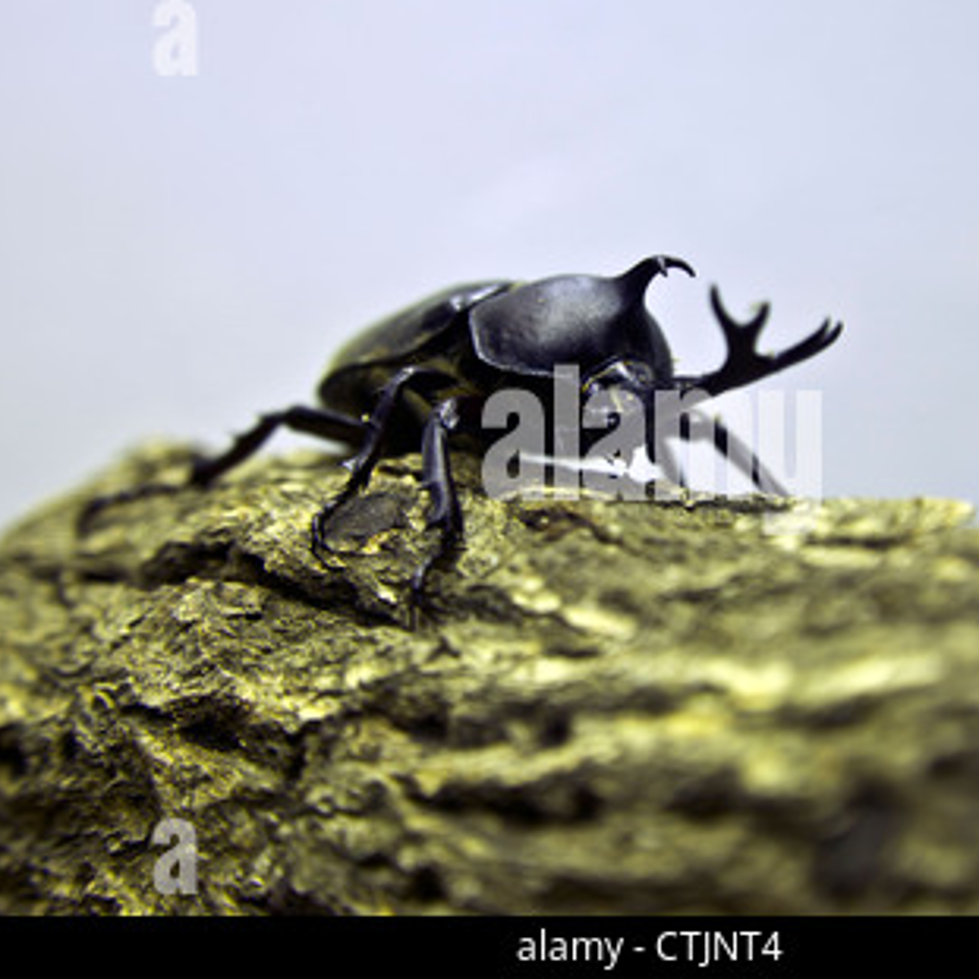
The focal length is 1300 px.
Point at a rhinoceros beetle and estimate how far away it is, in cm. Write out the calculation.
Pixel: (492, 357)
Endpoints: (83, 514), (838, 325)
Apparent size = sqrt((838 - 83)^2 + (514 - 325)^2) = 778 px
Real size ≈ 7.5 cm
Distance from the camera = focal length * real size / apparent size = 1300 * 7.5 / 778 = 12.5 cm
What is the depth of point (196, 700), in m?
0.10
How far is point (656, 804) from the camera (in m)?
0.08
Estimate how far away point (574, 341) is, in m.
0.12
